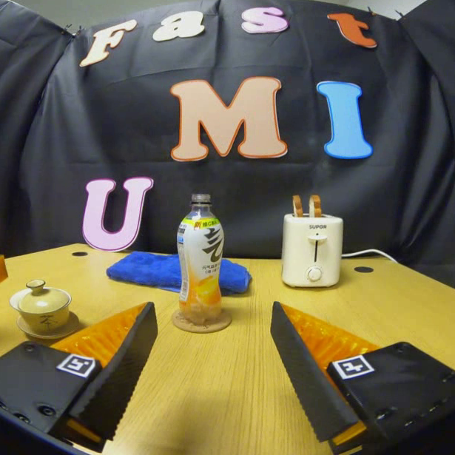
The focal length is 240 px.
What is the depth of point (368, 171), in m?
0.609
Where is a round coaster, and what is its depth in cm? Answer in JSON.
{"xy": [222, 321], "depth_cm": 31.6}
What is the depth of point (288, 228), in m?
0.469
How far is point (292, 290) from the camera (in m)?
0.440
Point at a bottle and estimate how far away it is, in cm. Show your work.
Pixel: (199, 231)
Opposite edges: (179, 259), (220, 259)
Size in the image = 220 - 179 = 41 px
Actual size ≈ 5.4 cm
Depth = focal length * actual size / size in the image = 240 * 5.4 / 41 = 31.6 cm
